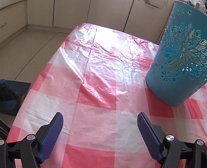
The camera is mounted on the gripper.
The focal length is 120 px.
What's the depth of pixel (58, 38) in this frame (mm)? Estimated at 1044 millimetres.
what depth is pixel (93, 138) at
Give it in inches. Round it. Close to 5 inches.
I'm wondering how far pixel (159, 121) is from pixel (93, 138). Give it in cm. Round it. Around 11 centimetres, point to point.
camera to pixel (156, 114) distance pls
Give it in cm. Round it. Estimated at 17 centimetres.
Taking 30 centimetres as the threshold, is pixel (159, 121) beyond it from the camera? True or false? false
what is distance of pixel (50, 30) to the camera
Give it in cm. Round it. About 110 centimetres.
